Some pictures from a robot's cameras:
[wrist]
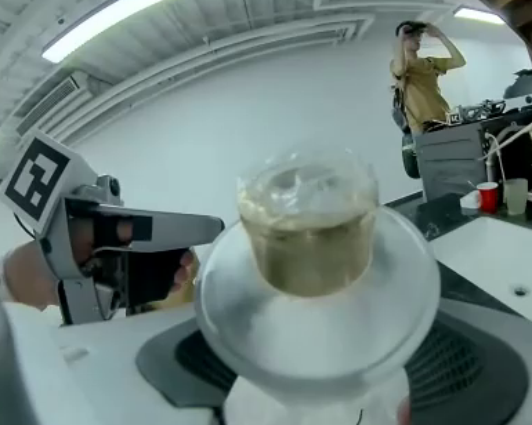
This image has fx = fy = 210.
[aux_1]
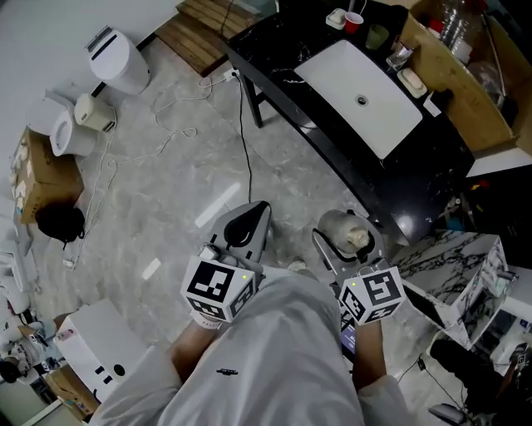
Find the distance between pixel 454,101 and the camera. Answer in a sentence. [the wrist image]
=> Pixel 454,101 is at a depth of 1.83 m.
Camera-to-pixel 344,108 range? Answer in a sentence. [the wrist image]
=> The scene depth at pixel 344,108 is 2.14 m.
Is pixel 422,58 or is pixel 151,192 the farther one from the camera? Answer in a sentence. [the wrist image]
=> Between pixel 422,58 and pixel 151,192, the more distant from the lens is pixel 151,192.
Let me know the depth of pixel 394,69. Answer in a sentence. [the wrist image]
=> Pixel 394,69 has a depth from the camera of 1.03 m.
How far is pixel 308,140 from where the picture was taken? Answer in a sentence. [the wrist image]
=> In camera coordinates, pixel 308,140 has a depth of 2.25 m.
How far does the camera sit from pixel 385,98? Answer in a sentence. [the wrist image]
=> In camera coordinates, pixel 385,98 has a depth of 2.06 m.
